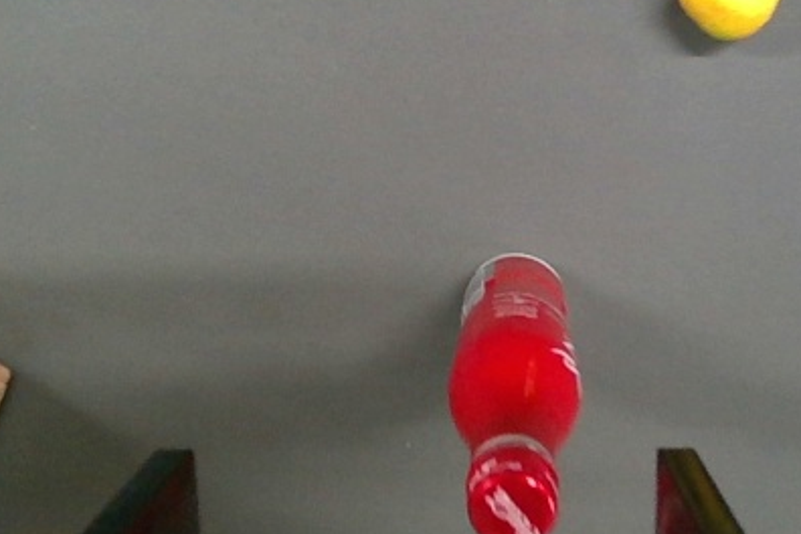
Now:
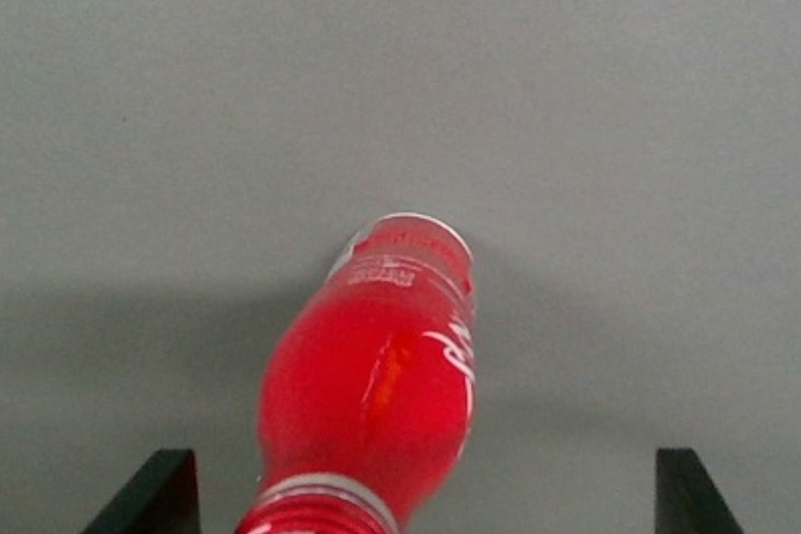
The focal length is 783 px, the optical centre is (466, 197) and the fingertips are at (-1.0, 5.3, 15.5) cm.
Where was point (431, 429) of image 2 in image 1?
[562, 407]
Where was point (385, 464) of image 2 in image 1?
[541, 427]
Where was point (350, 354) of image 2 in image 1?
[511, 365]
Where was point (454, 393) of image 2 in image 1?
[571, 385]
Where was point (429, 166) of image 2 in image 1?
[530, 220]
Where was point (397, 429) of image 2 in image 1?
[544, 408]
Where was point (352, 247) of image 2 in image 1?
[483, 283]
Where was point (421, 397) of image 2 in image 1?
[554, 388]
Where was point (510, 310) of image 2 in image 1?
[591, 320]
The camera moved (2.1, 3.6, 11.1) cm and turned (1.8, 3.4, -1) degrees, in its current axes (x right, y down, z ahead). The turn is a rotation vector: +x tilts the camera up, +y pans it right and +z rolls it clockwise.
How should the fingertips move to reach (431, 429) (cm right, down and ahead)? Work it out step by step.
Match in image 1: (562, 407)
Lens distortion: small
Corrected for the turn = (562, 407) rotated by (-1.8, -3.4, 1) degrees = (512, 434)
Shift in x = 512 − 431 = 81 px
Pixels from centre = 512 − 466 = 46 px
Depth = (focal length × move right − pixels from centre × move ahead) / shift = (783 × 2.1 − 46 × 11.1) / 81 = (1644.3 − 510.6) / 81 = 1133.7 / 81 = 14.0 cm
Right of the camera = (x − centre x) × depth / focal length = (431 − 466) × 14.0 / 783 = -0.6 cm
Down from the camera = (y − centre y) × depth / focal length = (429 − 197) × 14.0 / 783 = 4.1 cm
From the fingertips = (right, down, depth) − fingertips = (-0.6, 4.1, 14.0) − (-1.0, 5.3, 15.5) = (0.4, -1.2, -1.5) cm
Between the fingers? maybe
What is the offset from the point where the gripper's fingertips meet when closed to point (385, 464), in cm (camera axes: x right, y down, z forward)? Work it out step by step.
Match in image 1: (541, 427)
Lens distortion: small
Corrected for the turn = (541, 427) rotated by (-1.8, -3.4, 1) degrees = (491, 454)
Shift in x = 491 − 385 = 106 px
Pixels from centre = 491 − 466 = 25 px
Depth = (focal length × move right − pixels from centre × move ahead) / shift = (783 × 2.1 − 25 × 11.1) / 106 = (1644.3 − 277.5) / 106 = 1366.8 / 106 = 12.9 cm
Right of the camera = (x − centre x) × depth / focal length = (385 − 466) × 12.9 / 783 = -1.3 cm
Down from the camera = (y − centre y) × depth / focal length = (464 − 197) × 12.9 / 783 = 4.4 cm
From the fingertips = (right, down, depth) − fingertips = (-1.3, 4.4, 12.9) − (-1.0, 5.3, 15.5) = (-0.3, -0.9, -2.6) cm
Between the fingers? maybe
